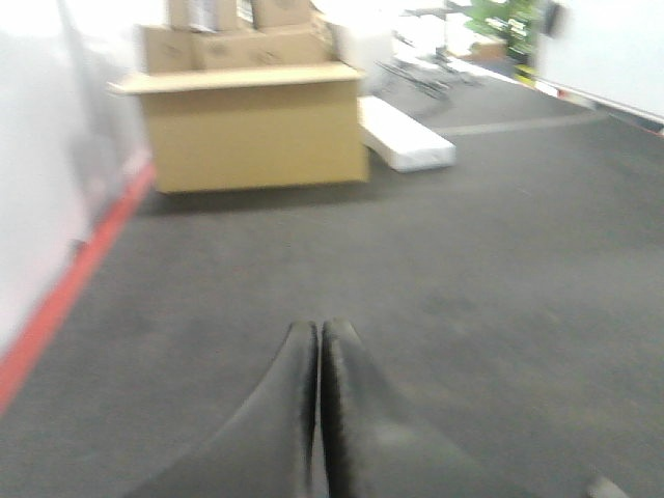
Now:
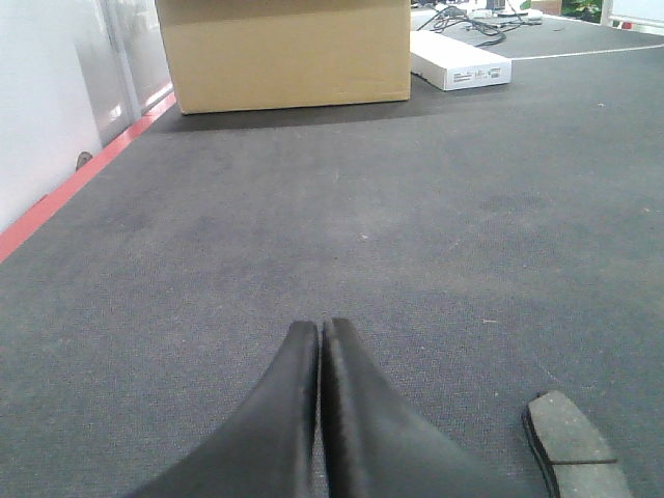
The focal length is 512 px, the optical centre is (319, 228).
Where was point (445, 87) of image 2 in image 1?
[395, 168]
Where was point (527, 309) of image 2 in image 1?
[457, 416]
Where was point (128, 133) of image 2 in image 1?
[114, 217]
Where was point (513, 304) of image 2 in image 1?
[447, 411]
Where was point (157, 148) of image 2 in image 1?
[142, 236]
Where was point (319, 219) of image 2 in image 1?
[294, 322]
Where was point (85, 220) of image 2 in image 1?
[89, 323]
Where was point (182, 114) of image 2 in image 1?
[160, 193]
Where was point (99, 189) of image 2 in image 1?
[96, 286]
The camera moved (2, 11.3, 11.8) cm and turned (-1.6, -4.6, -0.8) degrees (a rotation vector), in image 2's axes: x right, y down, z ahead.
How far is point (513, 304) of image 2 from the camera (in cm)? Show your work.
Match in image 1: (447, 411)
Lens distortion: small
Without the rotation = (447, 411) rotated by (1.6, 4.6, 0.8) degrees = (488, 401)
Shift in y = 401 − 304 = 97 px
Pixels from centre = 401 − 228 = 173 px
Depth = (focal length × move down − pixels from centre × move ahead) ÷ shift = (512 × 11.3 − 173 × 11.8) ÷ 97 = (5785.6 − 2041.4) ÷ 97 = 3744.2 ÷ 97 = 38.6 cm
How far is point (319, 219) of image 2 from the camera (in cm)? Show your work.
Match in image 1: (294, 322)
Lens distortion: small
Without the rotation = (294, 322) rotated by (1.6, 4.6, 0.8) degrees = (334, 307)
Shift in y = 307 − 219 = 88 px
Pixels from centre = 307 − 228 = 79 px
Depth = (focal length × move down − pixels from centre × move ahead) ÷ shift = (512 × 11.3 − 79 × 11.8) ÷ 88 = (5785.6 − 932.2) ÷ 88 = 4853.4 ÷ 88 = 55.2 cm
